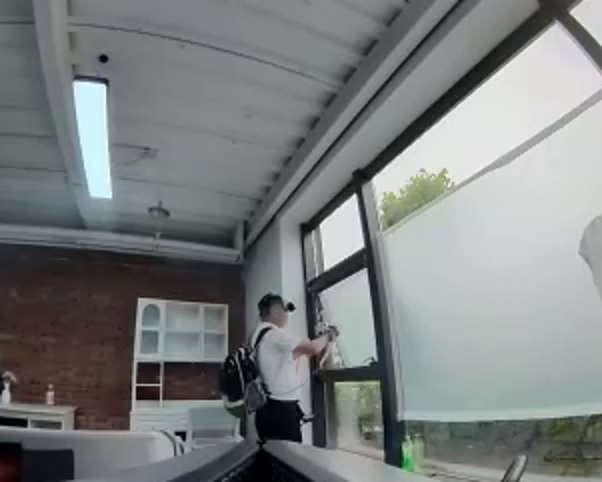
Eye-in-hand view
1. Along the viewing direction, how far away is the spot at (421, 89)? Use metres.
Estimated at 1.679 metres.
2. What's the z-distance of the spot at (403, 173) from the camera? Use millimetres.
2054 millimetres, roughly.
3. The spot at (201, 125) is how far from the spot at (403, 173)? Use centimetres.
About 146.5 centimetres apart.
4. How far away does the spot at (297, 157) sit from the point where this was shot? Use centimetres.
248.5 centimetres from the camera.
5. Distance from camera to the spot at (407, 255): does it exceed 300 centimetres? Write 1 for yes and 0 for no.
0
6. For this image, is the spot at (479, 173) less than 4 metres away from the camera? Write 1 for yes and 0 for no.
1
